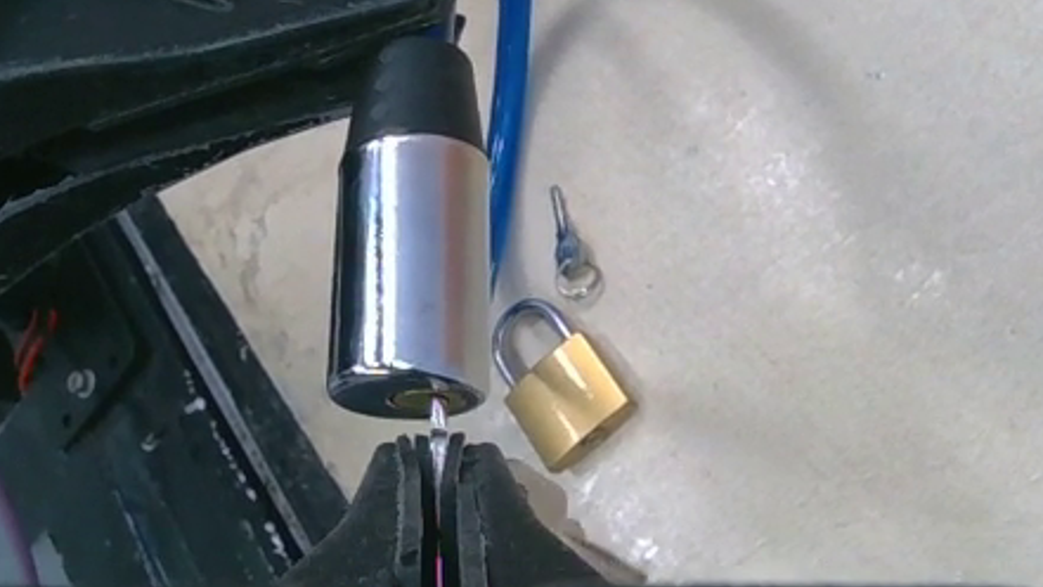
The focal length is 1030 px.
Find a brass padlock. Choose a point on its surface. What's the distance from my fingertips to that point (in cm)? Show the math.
Where the fingertips would meet: pixel (445, 420), depth ≈ 14.8 cm
Brass padlock: pixel (568, 401), depth ≈ 33.8 cm
Forward = object depth - fingertip depth = 33.8 - 14.8 = 19.0 cm
Right of the fingertips ≈ 3.8 cm
Down from the fingertips ≈ 2.7 cm
Distance = √(forward² + right² + down²) = √(19.0² + 3.8² + 2.7²) = 19.6 cm
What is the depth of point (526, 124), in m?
0.385
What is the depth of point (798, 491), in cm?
30.1
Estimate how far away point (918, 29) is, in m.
0.309
